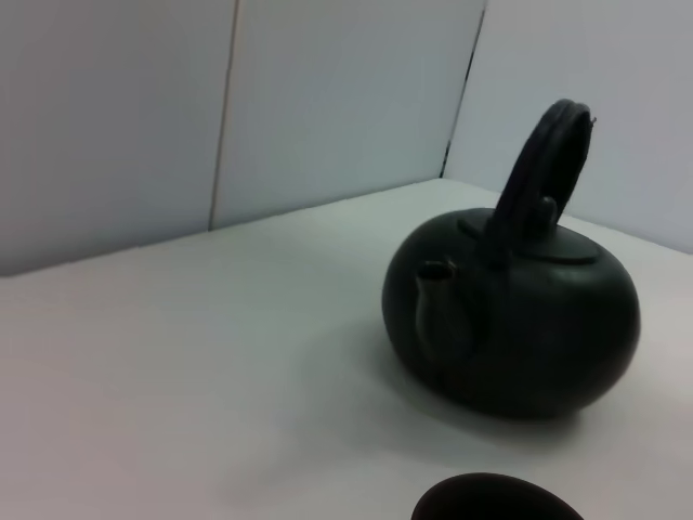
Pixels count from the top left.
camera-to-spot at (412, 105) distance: 685 millimeters.
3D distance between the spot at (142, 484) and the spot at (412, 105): 524 millimeters.
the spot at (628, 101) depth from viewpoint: 688 millimeters.
